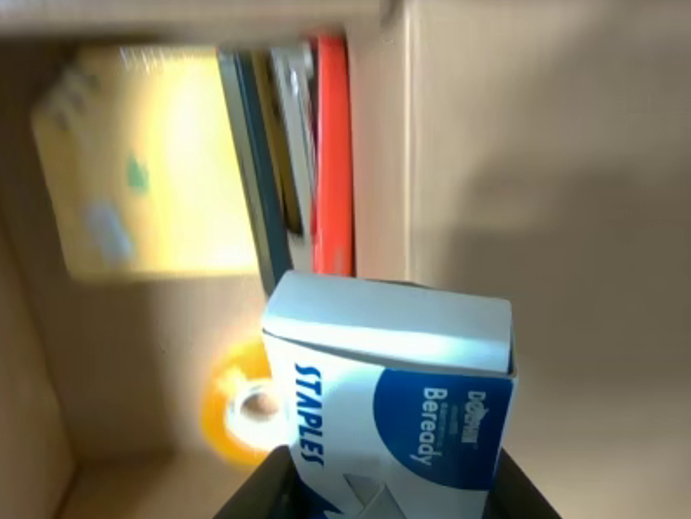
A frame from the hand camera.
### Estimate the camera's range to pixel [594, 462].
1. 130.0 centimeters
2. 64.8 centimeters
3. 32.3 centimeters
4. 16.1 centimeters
4.

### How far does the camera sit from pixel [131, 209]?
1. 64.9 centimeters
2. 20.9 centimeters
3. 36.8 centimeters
2.

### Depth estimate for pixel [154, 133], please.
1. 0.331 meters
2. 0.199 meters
2.

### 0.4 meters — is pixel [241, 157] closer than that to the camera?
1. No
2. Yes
2.

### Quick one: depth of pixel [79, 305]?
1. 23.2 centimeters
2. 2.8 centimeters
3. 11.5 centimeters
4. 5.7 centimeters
1.

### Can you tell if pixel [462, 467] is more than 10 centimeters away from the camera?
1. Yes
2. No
2.

